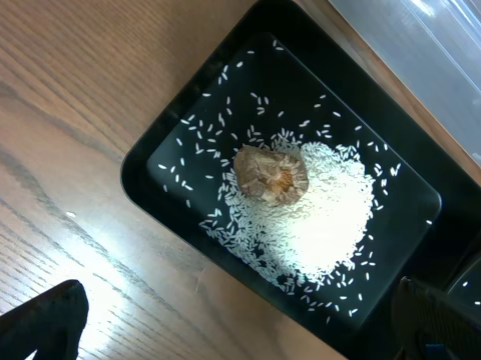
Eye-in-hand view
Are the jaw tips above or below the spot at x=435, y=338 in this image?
above
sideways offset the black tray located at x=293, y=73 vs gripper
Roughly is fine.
right by 2 in
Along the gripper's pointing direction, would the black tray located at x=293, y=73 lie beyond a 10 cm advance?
yes
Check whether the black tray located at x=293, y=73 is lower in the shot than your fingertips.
no
